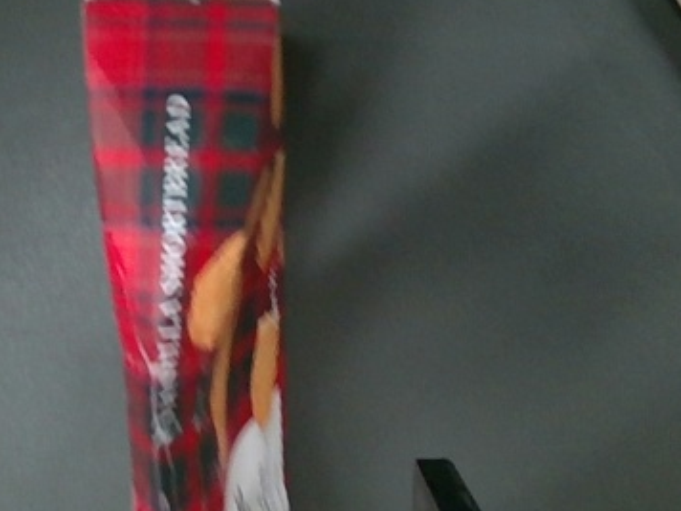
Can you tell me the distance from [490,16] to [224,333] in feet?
0.51

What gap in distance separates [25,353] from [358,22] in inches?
6.51

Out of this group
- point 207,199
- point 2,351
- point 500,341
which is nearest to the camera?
point 207,199

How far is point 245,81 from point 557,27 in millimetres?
148

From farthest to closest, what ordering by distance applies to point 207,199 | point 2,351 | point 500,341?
point 500,341
point 2,351
point 207,199

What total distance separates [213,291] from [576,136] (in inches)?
6.44

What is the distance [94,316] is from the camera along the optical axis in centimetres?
25.7

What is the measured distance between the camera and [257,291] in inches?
7.97

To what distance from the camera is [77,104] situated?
24.5 centimetres

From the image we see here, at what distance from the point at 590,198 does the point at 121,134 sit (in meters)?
0.18

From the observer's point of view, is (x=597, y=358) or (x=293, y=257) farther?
(x=597, y=358)

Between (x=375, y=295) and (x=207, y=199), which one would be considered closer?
(x=207, y=199)

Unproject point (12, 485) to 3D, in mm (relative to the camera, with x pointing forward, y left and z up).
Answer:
(264, 121, -85)

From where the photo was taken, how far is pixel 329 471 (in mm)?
278

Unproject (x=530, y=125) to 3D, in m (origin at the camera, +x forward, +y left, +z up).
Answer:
(0.265, -0.065, 0.045)

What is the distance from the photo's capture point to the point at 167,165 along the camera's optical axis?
14.6 cm

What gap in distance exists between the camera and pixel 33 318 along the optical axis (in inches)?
10.03

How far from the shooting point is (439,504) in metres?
0.13

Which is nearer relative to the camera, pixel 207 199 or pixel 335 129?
pixel 207 199

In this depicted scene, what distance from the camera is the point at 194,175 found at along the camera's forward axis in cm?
14.8

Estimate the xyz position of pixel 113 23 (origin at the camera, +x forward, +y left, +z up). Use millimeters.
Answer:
(143, 45, 47)

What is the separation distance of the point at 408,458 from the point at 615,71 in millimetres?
155

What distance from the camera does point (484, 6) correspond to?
256 mm
